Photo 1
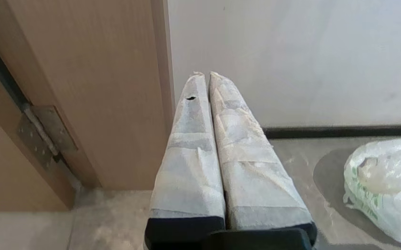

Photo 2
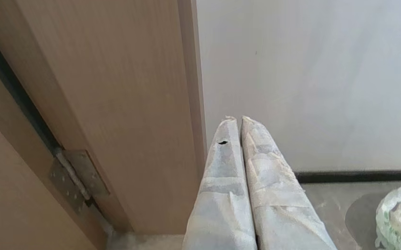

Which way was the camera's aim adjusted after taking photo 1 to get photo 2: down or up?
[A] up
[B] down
[A]

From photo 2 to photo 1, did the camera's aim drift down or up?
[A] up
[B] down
[B]

